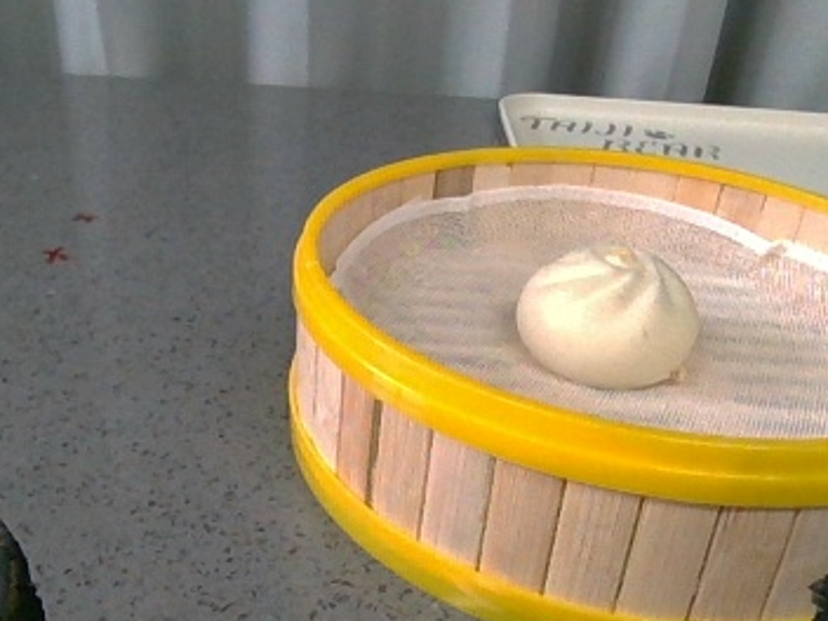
the bun measured width (cm) = 5.6
sensor-to-basket distance (cm) = 21.6
